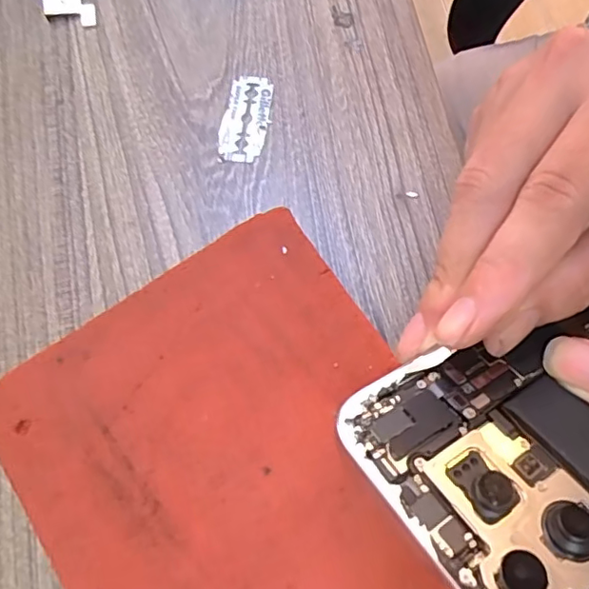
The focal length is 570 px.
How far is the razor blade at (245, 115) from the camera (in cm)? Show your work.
Edges: (257, 76), (234, 163)
Real span ≈ 4.0 cm
Span in pixels = sqrt((257 - 234)^2 + (163 - 76)^2) = 90 px
Distance = focal length * real span / span in pixels = 570 * 4.0 / 90 = 25.3 cm
